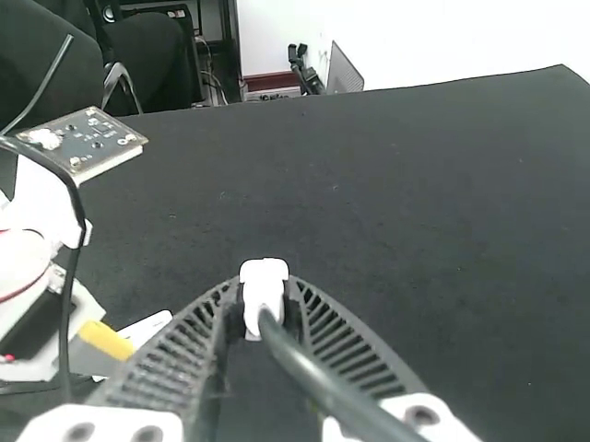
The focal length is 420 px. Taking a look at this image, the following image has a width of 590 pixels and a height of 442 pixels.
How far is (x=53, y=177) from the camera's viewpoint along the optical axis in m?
0.160

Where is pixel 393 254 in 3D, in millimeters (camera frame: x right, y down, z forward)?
(77, 30, 314)

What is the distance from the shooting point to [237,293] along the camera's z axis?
12.0cm

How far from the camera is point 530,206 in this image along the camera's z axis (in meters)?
0.340

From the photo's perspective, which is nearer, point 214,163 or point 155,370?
point 155,370

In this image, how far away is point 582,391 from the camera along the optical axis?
0.246m

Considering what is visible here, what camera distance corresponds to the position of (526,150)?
1.259ft

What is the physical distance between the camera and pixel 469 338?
27.0cm

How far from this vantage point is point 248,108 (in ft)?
1.442

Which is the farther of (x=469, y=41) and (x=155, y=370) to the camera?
(x=469, y=41)

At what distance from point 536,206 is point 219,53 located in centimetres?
161.0

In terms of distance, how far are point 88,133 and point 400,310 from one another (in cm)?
21.6

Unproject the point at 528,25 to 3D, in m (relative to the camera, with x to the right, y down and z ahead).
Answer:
(0.331, -0.264, 0.582)

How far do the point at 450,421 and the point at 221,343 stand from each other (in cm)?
5.2

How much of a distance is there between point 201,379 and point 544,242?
1.023 feet

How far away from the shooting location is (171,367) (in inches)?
3.54

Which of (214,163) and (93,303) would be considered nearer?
(93,303)

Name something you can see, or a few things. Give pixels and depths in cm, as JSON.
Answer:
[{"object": "white plug", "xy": [263, 298], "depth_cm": 12.0}]
